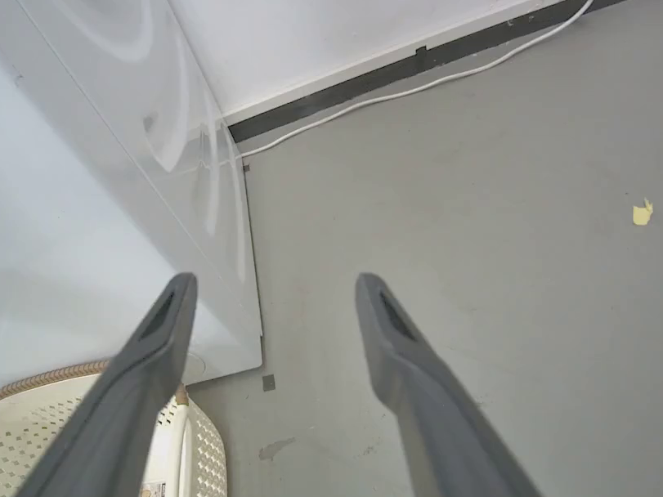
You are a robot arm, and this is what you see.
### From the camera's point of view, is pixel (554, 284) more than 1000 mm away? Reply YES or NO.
NO

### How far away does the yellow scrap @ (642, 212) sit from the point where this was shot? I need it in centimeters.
55.0 cm

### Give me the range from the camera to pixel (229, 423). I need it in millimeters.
479 mm

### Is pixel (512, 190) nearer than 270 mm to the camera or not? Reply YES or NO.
NO

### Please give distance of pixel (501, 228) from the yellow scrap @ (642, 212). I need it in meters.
0.159 m

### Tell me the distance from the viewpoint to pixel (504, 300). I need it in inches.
20.3 in

